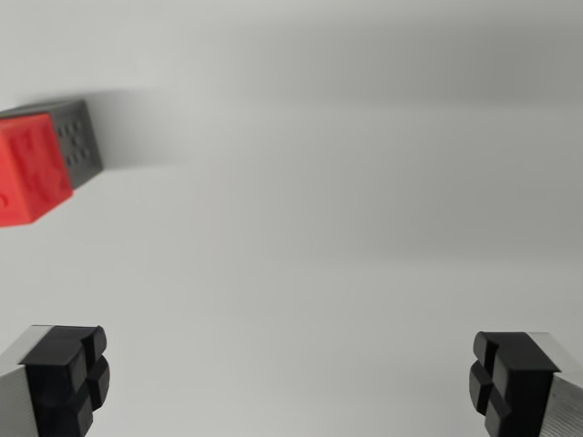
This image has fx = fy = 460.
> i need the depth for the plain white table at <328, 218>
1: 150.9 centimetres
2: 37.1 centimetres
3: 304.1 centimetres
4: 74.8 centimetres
2
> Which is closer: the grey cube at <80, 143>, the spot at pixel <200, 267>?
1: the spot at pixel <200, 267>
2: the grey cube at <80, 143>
2
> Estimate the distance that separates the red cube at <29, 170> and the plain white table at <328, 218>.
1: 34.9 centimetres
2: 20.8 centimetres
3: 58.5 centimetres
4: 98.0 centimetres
2
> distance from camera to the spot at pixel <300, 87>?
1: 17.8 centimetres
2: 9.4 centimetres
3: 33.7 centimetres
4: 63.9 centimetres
3
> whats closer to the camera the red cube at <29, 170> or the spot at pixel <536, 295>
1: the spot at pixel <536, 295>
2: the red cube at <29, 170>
2
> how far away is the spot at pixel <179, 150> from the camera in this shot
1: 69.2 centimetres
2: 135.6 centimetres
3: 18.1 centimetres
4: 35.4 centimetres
4
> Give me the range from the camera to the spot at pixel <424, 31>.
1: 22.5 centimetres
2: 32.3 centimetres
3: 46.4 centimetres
2
